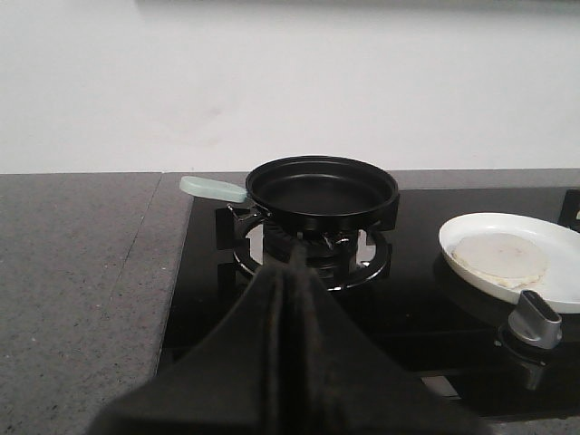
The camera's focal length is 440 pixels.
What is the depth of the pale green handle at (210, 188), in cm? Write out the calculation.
True size: about 6.3 cm
Opposite edges: (179, 183), (245, 194)
Size in pixels = sqrt((245 - 179)^2 + (194 - 183)^2) = 67 px
Distance = focal length * true size / size in pixels = 440 * 6.3 / 67 = 41.4 cm
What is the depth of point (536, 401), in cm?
33.2
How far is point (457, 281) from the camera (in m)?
0.474
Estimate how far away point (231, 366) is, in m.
0.070
